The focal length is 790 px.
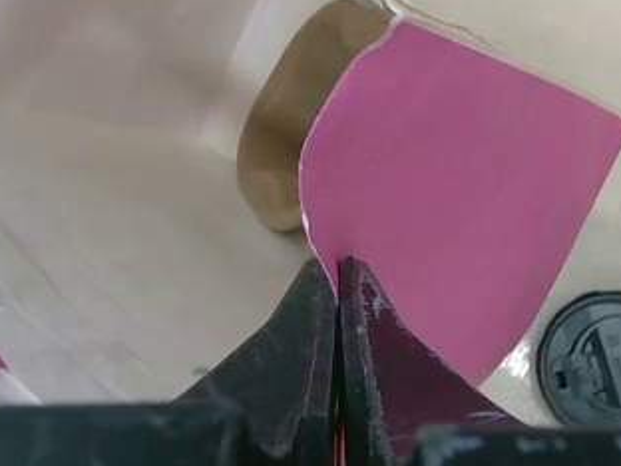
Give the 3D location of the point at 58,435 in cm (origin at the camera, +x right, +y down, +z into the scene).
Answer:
(-1.1, 0.9, 3.5)

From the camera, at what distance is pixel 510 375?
19.69 inches

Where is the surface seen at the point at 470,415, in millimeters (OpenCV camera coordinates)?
(7, 8, 34)

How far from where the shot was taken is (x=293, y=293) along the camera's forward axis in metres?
0.123

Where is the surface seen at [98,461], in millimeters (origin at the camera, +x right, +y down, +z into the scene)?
(-9, 9, 34)

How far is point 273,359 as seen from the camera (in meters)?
0.095

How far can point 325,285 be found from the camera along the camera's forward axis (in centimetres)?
12.6

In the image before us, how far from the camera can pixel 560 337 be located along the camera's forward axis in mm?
482

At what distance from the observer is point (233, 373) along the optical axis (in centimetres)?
9.1

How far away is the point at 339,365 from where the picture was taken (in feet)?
0.318

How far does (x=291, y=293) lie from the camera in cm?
12.3

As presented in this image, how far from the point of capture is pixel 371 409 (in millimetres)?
79
